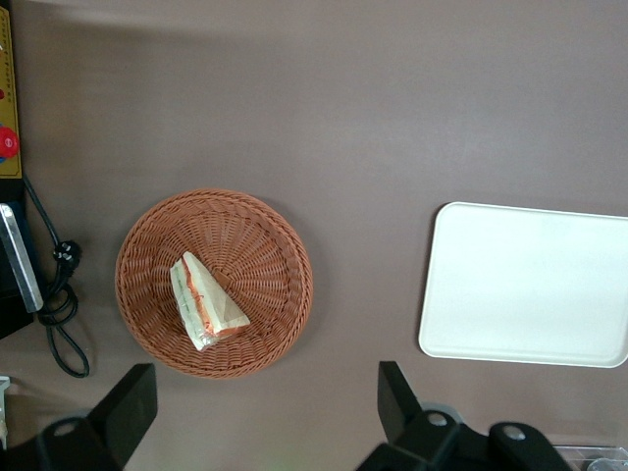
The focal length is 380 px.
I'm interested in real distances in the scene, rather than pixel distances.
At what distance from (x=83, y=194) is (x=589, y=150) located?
0.802 meters

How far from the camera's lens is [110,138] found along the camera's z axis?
0.575m

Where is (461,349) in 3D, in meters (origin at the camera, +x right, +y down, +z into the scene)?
(0.250, 0.189, 0.655)

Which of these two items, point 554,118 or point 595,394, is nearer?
point 554,118

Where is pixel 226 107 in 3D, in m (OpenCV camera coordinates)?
(-0.137, -0.201, 0.574)

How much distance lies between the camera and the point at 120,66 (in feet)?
1.832

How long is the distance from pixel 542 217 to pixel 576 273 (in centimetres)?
11.8

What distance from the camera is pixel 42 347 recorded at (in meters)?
0.628

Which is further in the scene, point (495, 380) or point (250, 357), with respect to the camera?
point (495, 380)

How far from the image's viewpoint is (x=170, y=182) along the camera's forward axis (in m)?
0.590

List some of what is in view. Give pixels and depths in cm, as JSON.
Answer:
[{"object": "tray", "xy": [530, 285], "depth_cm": 64.0}, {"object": "sandwich", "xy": [204, 303], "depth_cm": 52.4}, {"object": "basket", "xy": [266, 236], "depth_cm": 59.3}]

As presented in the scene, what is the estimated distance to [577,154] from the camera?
1.987ft

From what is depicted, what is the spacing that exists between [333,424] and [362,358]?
0.442 feet

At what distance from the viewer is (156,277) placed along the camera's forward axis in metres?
0.600

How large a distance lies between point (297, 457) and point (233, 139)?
1.849 feet

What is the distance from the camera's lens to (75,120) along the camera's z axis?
22.40 inches

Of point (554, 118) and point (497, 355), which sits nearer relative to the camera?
point (554, 118)

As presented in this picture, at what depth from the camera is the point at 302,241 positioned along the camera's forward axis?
0.614 metres
